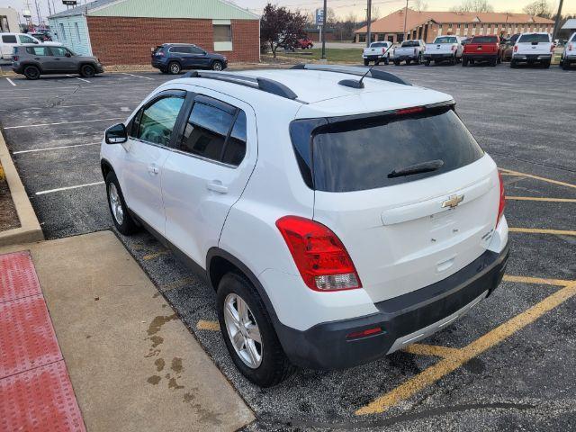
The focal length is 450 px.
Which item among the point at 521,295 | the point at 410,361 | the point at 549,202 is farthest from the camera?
the point at 549,202

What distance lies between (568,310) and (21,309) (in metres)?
4.44

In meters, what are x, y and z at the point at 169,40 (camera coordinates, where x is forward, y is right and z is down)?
(33.88, -9.01, -13.39)

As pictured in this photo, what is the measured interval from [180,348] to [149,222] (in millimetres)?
1287

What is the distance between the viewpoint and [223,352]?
3.17 metres

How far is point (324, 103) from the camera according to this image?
96.0 inches

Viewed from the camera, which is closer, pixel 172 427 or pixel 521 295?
pixel 172 427

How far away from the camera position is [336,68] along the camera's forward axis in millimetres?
3676

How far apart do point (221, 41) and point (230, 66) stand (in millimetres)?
3693

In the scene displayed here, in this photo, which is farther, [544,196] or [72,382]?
[544,196]

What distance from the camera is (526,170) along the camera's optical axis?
23.5 feet

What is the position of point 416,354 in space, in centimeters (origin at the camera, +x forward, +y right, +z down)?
(314, 91, 97)

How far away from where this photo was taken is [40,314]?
360cm

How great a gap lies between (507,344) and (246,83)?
8.51ft

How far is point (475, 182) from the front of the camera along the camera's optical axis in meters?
2.62

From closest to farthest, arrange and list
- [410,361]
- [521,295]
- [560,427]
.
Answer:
1. [560,427]
2. [410,361]
3. [521,295]

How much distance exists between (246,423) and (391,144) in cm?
179

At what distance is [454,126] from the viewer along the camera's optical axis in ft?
9.27

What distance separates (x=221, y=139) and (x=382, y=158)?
1078mm

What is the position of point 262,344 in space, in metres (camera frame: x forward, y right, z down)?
(2.60, -0.15, 0.75)

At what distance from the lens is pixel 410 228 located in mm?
2312

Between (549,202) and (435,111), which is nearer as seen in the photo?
(435,111)

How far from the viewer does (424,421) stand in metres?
2.56
